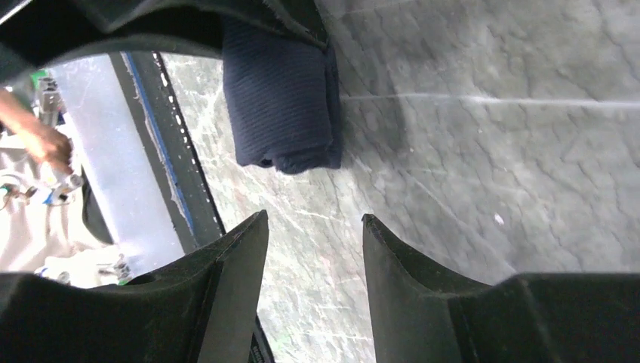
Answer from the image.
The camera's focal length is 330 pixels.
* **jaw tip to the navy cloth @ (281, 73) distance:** 6.5 cm
